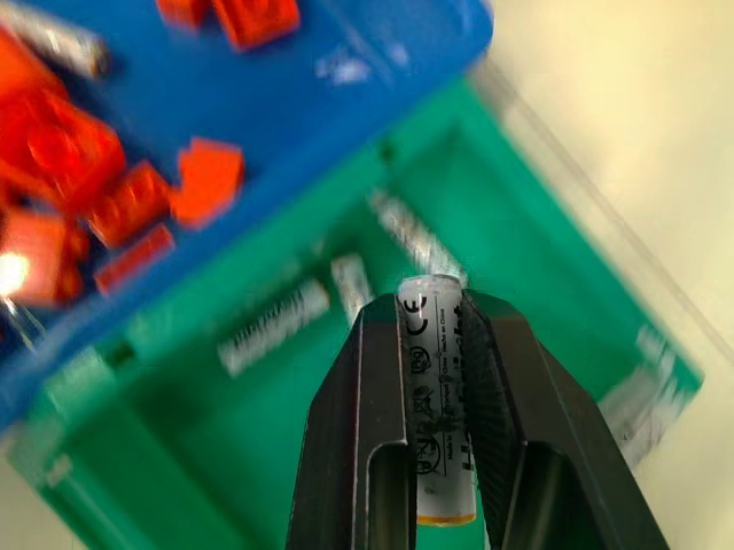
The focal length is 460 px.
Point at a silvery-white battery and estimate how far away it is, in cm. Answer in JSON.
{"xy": [429, 298], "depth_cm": 9.3}
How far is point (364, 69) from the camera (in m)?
0.198
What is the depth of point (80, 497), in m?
0.124
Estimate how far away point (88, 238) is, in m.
0.161
